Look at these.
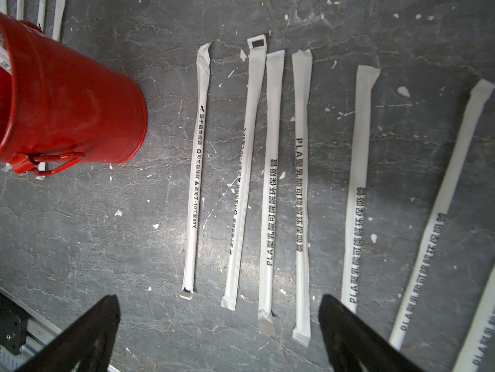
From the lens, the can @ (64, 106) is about 0.127 meters away.
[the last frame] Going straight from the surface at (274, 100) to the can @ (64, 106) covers 0.157 meters.
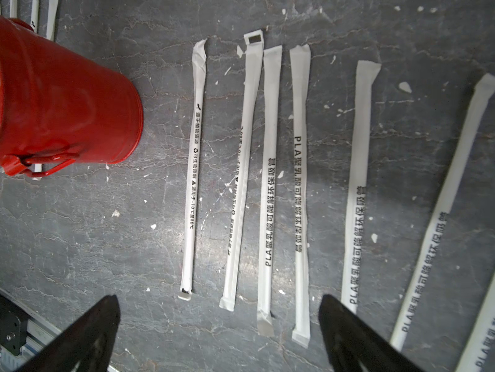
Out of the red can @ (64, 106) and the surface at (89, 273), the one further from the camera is the surface at (89, 273).
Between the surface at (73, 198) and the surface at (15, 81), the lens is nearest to the surface at (15, 81).
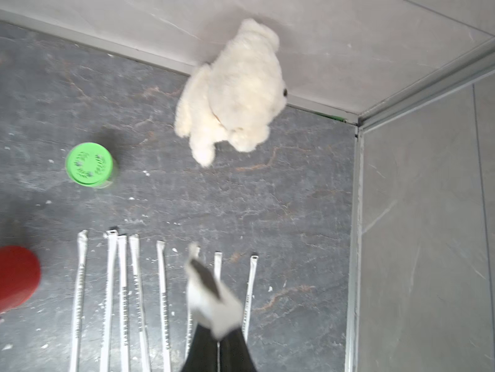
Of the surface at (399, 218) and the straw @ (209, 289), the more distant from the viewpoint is the surface at (399, 218).
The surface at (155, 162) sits 0.394 meters from the camera.
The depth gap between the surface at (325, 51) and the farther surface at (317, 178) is 0.129 meters.
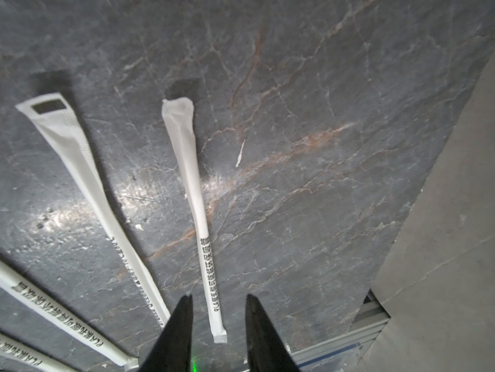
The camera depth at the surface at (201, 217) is 0.124 meters.
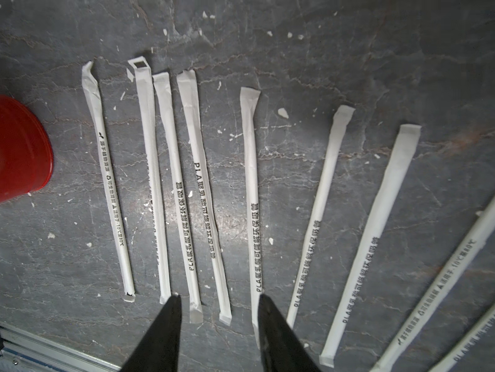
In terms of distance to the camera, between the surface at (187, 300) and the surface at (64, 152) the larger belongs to the surface at (187, 300).
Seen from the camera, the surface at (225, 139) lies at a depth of 0.170 meters.
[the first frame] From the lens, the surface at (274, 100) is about 0.182 meters away.
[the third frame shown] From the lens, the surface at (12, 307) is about 0.264 meters away.
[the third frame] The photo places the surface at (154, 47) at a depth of 0.395 meters.
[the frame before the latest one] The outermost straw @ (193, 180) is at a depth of 0.110 meters.
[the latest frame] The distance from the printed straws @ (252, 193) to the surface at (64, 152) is 0.189 meters.
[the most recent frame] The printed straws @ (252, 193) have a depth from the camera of 0.178 meters.
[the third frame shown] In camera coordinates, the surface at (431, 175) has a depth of 0.442 meters.
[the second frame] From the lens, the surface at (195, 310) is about 0.218 meters away.
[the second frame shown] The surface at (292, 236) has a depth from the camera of 0.190 meters.
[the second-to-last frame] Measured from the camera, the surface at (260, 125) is 0.111 meters away.
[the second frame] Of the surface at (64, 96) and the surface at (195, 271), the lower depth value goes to the surface at (64, 96).
